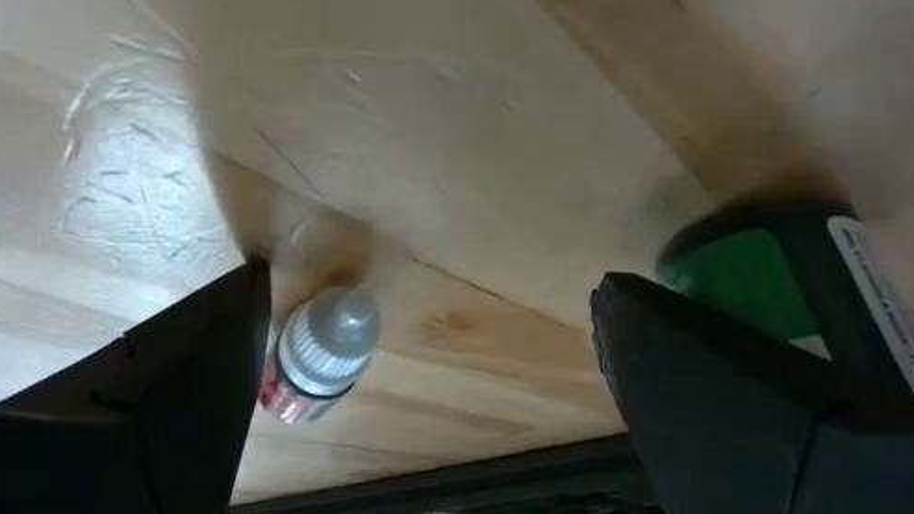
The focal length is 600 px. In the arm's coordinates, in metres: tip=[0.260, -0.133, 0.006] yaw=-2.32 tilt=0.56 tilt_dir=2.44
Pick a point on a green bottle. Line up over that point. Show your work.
Green bottle: pixel (787, 292)
Where the gripper would land: (435, 269)
Error right in the picture ≈ 0.056 m
Error up in the picture ≈ 0.011 m (as if seen from straight overhead; perspective puts the point's pixel below the landing spot)
Picture right, in the arm's axes = (cos(yaw), sin(yaw)) = (cos(-2.32), sin(-2.32)) = (-0.681, -0.732)
Picture up, in the arm's axes = (-sin(yaw), cos(yaw)) = (0.732, -0.681)
Move = error right × picture right + error up × picture up = 0.056 × (-0.681, -0.732) + 0.011 × (0.732, -0.681) = (-0.030, -0.048) m
Target = tip + move = (0.260, -0.133) + (-0.030, -0.048) = (0.230, -0.181) m
Distance to move = √((-0.030)² + (-0.048)²) = 0.057 m
Lined up before the move (within 0.02 m)? 0.057 ≥ 0.02, so no
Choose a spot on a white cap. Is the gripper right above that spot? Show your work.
White cap: pixel (317, 351)
Where the gripper would land: (435, 269)
Error right in the picture ≈ -0.022 m
Error up in the picture ≈ -0.006 m
Picture right, in the arm's axes = (cos(yaw), sin(yaw)) = (cos(-2.32), sin(-2.32)) = (-0.681, -0.732)
Picture up, in the arm's axes = (-sin(yaw), cos(yaw)) = (0.732, -0.681)
Move = error right × picture right + error up × picture up = -0.022 × (-0.681, -0.732) + (-0.006) × (0.732, -0.681) = (0.011, 0.020) m
Target = tip + move = (0.260, -0.133) + (0.011, 0.020) = (0.271, -0.113) m
Distance to move = √(0.011² + 0.020²) = 0.023 m
Lined up (within 0.02 m)? 0.023 ≥ 0.02, so no
